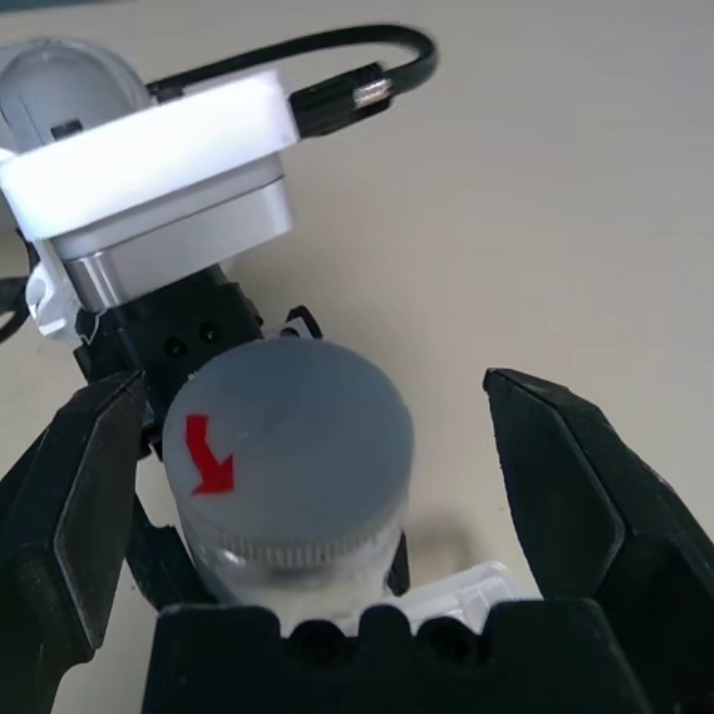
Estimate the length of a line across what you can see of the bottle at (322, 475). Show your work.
True span: about 4.3 cm
Endpoints: (167, 475), (411, 475)
Span in the image = 411 - 167 = 244 px
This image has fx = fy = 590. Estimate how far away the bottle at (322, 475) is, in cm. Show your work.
Depth = focal length * true span / span in the image = 590 * 4.3 / 244 = 10.4 cm
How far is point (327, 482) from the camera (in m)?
0.102
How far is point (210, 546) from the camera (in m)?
0.105
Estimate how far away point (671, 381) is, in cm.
33.4
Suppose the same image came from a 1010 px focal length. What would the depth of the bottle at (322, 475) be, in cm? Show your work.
Depth = focal length * true span / span in the image = 1010 * 4.3 / 244 = 17.8 cm
